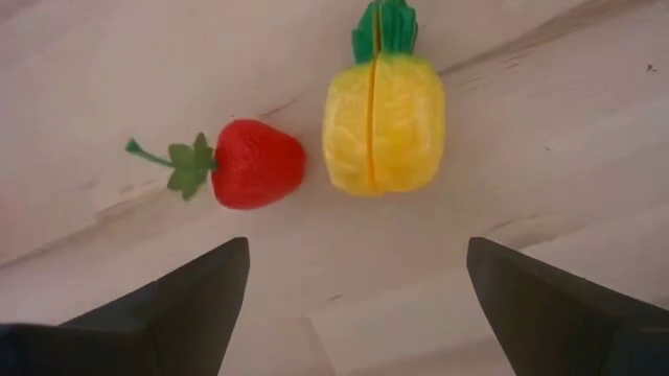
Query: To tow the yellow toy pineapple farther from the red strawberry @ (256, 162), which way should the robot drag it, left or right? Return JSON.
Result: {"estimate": "right"}
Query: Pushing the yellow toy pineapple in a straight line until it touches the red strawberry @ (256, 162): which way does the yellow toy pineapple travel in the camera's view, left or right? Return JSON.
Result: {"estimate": "left"}
